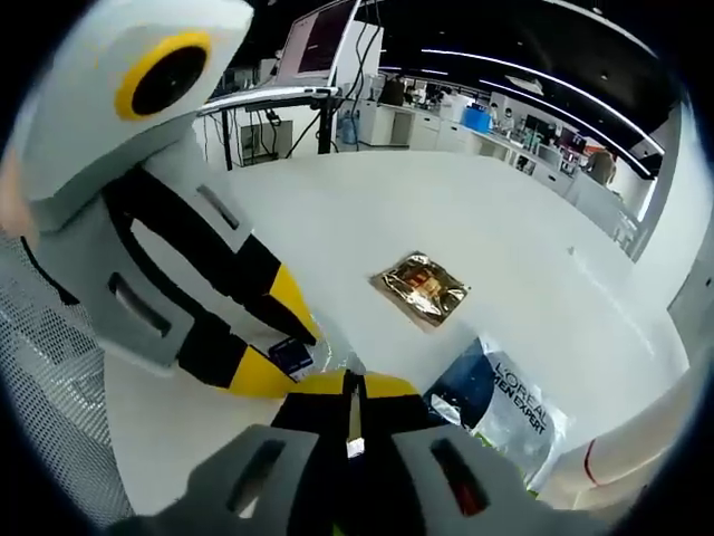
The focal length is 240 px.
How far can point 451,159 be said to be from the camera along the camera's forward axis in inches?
21.69

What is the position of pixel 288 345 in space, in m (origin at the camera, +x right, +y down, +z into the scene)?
(-0.040, 0.047, 0.130)

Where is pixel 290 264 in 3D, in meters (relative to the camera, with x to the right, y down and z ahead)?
(-0.052, -0.002, 0.185)

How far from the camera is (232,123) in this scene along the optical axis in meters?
1.143

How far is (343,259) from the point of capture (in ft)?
0.644

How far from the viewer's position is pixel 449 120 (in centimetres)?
214.1

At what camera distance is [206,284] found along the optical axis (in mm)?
157

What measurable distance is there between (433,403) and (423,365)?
0.027 m

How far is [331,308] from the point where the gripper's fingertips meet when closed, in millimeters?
48

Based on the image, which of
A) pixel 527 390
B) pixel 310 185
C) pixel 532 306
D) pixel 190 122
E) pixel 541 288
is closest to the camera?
pixel 190 122

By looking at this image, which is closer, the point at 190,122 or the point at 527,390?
the point at 190,122

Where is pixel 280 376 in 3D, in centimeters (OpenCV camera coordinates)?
(-3.1, 4.6, 8.7)

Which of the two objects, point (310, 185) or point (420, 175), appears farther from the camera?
point (420, 175)

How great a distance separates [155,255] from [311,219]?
17.2 centimetres

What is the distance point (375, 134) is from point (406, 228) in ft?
11.107

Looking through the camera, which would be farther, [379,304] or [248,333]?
[379,304]

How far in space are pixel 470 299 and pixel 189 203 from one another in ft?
0.650

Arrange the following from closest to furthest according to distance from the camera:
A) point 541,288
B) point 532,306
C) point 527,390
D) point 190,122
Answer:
point 190,122
point 527,390
point 532,306
point 541,288

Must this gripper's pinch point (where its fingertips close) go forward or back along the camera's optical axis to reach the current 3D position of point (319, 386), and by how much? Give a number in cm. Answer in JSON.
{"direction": "back", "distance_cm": 4.2}

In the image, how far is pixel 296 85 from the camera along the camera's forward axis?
1.319 ft

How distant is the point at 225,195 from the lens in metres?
0.093

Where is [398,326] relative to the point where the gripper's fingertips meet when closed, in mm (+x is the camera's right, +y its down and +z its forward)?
(18, -15, 24)

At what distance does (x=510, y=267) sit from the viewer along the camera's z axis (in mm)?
218

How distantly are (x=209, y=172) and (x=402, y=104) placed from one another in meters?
3.586

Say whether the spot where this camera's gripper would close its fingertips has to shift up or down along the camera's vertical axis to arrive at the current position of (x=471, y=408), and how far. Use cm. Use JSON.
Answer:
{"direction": "down", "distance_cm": 2.6}

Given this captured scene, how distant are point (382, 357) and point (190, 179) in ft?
0.451

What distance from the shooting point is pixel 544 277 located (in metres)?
0.213
